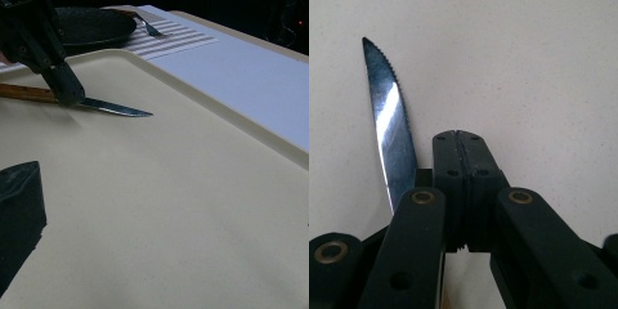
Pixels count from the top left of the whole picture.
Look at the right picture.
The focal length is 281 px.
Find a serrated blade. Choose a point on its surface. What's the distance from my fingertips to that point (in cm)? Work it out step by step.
Where the fingertips would meet: at (460, 173), depth ≈ 11.4 cm
Serrated blade: at (389, 116), depth ≈ 12.9 cm
Ahead = object depth − fingertip depth = 12.9 − 11.4 = 1.5 cm
Right of the fingertips ≈ -3.1 cm
Down from the fingertips ≈ -2.5 cm
Straight-line distance = √(ahead² + right² + down²) = √(1.5² + (-3.1)² + (-2.5)²) = 4.3 cm
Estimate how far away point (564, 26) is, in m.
0.142
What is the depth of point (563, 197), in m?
0.123
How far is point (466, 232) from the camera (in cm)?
8.2
